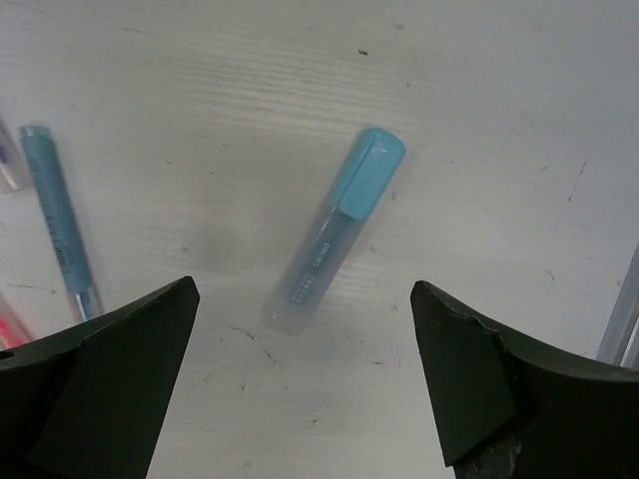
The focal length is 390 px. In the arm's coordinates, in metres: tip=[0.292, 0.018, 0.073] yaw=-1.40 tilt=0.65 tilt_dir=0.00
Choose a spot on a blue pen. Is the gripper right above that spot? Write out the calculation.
Blue pen: pixel (38, 147)
Spot straight below the gripper: (293, 248)
Gap right in the picture ~ -0.115 m
Gap up in the picture ~ 0.052 m
Picture right, in the arm's axes = (cos(yaw), sin(yaw)) = (cos(-1.40), sin(-1.40)) = (0.170, -0.985)
Picture up, in the arm's axes = (-sin(yaw), cos(yaw)) = (0.985, 0.170)
Move = gap right * picture right + gap up * picture up = -0.115 * (0.170, -0.985) + 0.052 * (0.985, 0.170) = (0.032, 0.122) m
Goal = tip + move = (0.292, 0.018) + (0.032, 0.122) = (0.324, 0.140) m
Distance to move = sqrt(0.032**2 + 0.122**2) = 0.126 m
Lined up (within 0.02 m)? 0.126 >= 0.02, so no
